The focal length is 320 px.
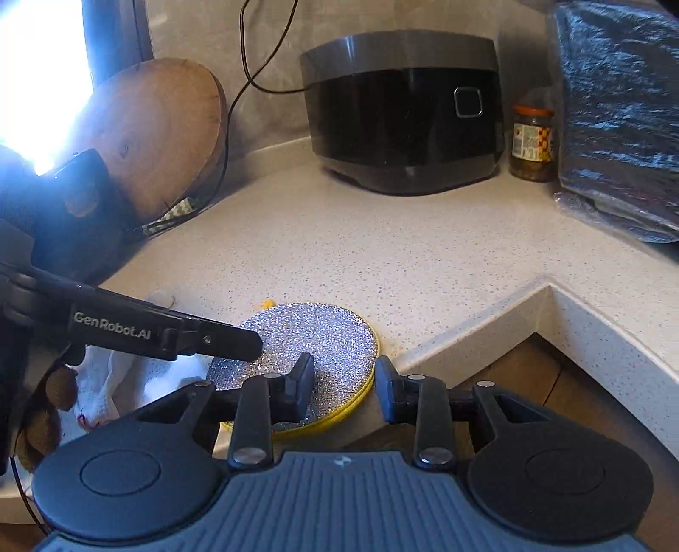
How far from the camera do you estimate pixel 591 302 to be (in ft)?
0.60

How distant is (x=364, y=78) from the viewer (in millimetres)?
323

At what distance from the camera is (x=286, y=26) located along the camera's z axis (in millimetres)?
485

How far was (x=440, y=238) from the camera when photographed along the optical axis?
0.29 m

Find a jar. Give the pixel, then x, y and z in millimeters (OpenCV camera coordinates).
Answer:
(533,144), at (271, -211, 361)

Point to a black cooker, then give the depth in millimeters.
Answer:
(403, 114), 331 millimeters

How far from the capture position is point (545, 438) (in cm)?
5.5

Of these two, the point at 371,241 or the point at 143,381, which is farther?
the point at 371,241

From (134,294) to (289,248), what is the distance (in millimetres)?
192

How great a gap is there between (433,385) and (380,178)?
351 millimetres

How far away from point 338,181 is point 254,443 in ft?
1.61

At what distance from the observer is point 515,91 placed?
16.53 inches

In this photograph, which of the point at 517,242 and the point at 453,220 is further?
the point at 453,220

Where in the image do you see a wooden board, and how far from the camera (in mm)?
(157,135), 429 mm

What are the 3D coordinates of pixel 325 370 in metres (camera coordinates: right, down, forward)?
(-0.009, 0.038, 0.149)

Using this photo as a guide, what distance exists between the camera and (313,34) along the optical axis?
0.52 metres

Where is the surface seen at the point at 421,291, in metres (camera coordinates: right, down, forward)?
(0.057, 0.000, 0.231)

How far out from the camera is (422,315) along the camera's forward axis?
21.0 cm

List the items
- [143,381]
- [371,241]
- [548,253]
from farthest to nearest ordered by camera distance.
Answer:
[371,241], [548,253], [143,381]

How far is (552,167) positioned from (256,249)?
43.2cm
